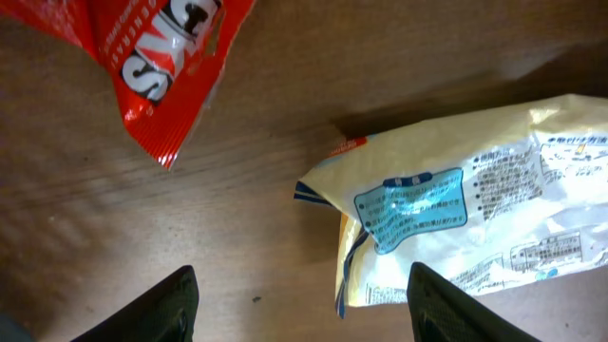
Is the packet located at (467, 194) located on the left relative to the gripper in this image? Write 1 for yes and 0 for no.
0
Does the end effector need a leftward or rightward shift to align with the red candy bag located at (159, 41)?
left
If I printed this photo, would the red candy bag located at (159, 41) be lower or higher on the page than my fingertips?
higher
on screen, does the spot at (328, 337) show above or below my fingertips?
below
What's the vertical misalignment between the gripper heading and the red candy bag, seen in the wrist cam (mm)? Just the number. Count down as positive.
-65
